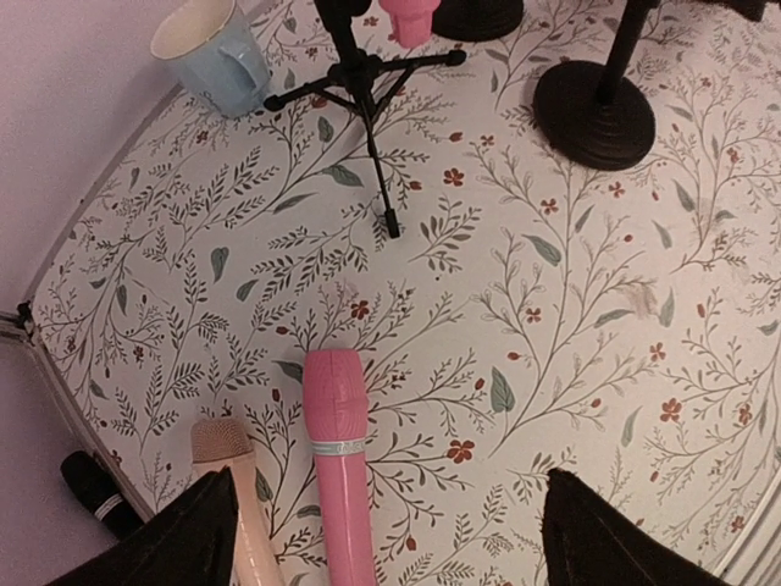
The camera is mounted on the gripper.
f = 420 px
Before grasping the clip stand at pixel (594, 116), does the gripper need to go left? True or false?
false
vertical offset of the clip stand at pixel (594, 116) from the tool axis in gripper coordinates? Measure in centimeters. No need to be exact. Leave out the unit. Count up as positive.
9
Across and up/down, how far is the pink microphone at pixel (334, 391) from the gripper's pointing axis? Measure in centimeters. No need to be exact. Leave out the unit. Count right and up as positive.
-3, -8
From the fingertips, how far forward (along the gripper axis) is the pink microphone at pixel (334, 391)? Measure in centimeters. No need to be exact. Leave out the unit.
14
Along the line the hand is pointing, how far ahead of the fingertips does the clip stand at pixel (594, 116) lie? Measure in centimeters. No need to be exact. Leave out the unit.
26
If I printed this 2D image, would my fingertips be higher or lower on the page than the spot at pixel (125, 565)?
higher
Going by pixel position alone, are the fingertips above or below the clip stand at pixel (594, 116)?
below
